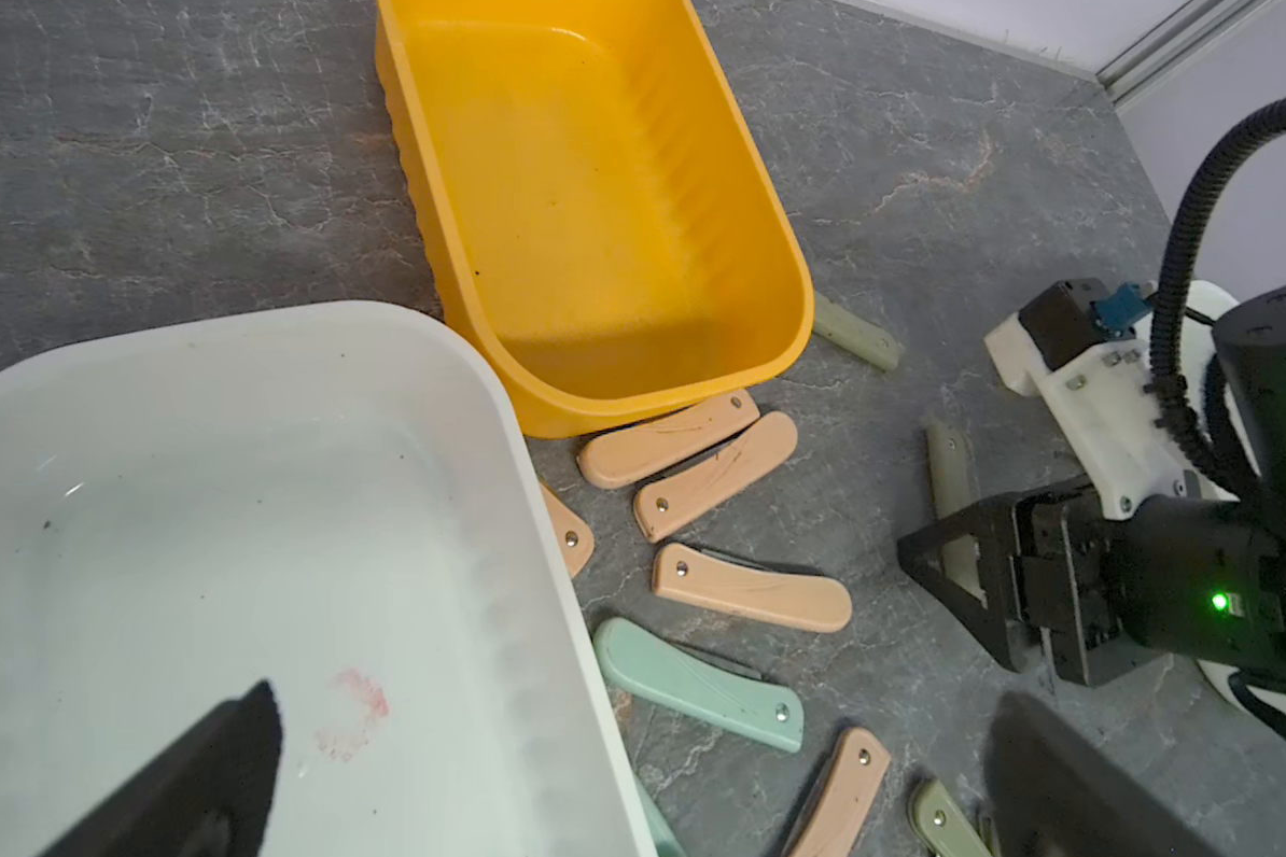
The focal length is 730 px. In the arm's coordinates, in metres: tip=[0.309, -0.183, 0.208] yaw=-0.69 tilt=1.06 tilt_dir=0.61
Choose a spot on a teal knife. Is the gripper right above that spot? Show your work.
Teal knife: pixel (660, 673)
Where the gripper would land: (372, 766)
Offset right in the image ≈ 0.106 m
Offset up in the image ≈ 0.030 m
Image right, in the arm's axes = (cos(yaw), sin(yaw)) = (cos(-0.69), sin(-0.69)) = (0.771, -0.637)
Image up, in the arm's axes = (-sin(yaw), cos(yaw)) = (0.637, 0.771)
Move = offset right × image right + offset up × image up = 0.106 × (0.771, -0.637) + 0.030 × (0.637, 0.771) = (0.101, -0.044) m
Goal = tip + move = (0.309, -0.183) + (0.101, -0.044) = (0.410, -0.227) m
Length of the move = √(0.101² + (-0.044)²) = 0.110 m
Lined up (within 0.02 m)? 0.110 ≥ 0.02, so no
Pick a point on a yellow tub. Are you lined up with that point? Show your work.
Yellow tub: pixel (617, 265)
Where the gripper would land: (372, 766)
Offset right in the image ≈ 0.088 m
Offset up in the image ≈ 0.210 m
Image right, in the arm's axes = (cos(yaw), sin(yaw)) = (cos(-0.69), sin(-0.69)) = (0.771, -0.637)
Image up, in the arm's axes = (-sin(yaw), cos(yaw)) = (0.637, 0.771)
Move = offset right × image right + offset up × image up = 0.088 × (0.771, -0.637) + 0.210 × (0.637, 0.771) = (0.202, 0.106) m
Goal = tip + move = (0.309, -0.183) + (0.202, 0.106) = (0.511, -0.077) m
Length of the move = √(0.202² + 0.106²) = 0.228 m
Lined up (within 0.02 m)? 0.228 ≥ 0.02, so no
